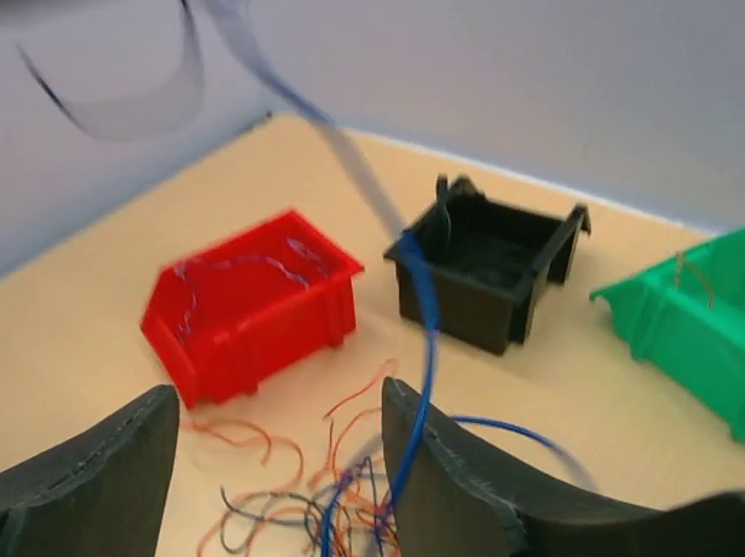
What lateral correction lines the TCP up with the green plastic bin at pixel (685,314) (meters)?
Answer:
right: 0.282 meters
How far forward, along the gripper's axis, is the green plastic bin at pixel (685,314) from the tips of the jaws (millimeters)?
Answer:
around 180 millimeters
